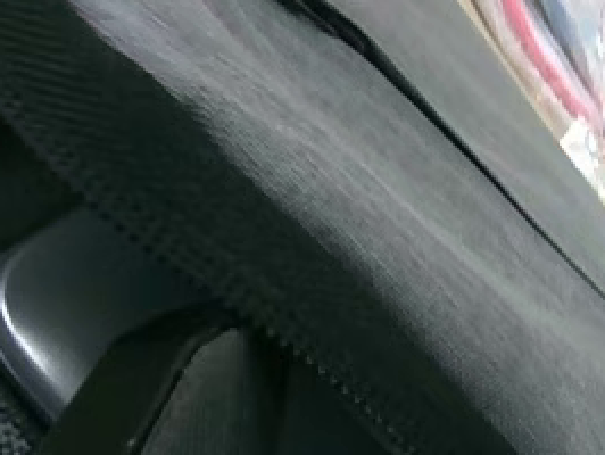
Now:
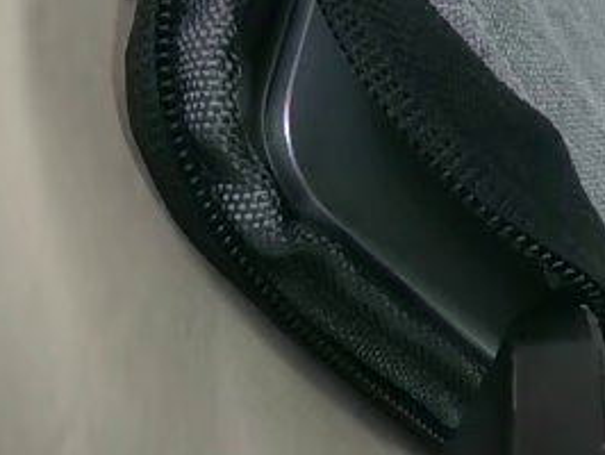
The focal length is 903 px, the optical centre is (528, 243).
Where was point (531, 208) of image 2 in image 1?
moved
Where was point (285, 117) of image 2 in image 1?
moved
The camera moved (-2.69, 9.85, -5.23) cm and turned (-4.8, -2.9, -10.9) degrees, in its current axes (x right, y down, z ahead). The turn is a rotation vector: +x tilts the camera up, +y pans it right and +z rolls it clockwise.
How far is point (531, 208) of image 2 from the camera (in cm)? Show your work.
Same point in image 1: it moved, so can't triangulate
Estimated depth ≈ 9.1 cm
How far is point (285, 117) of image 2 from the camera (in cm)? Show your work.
Same point in image 1: it moved, so can't triangulate
Estimated depth ≈ 10.2 cm
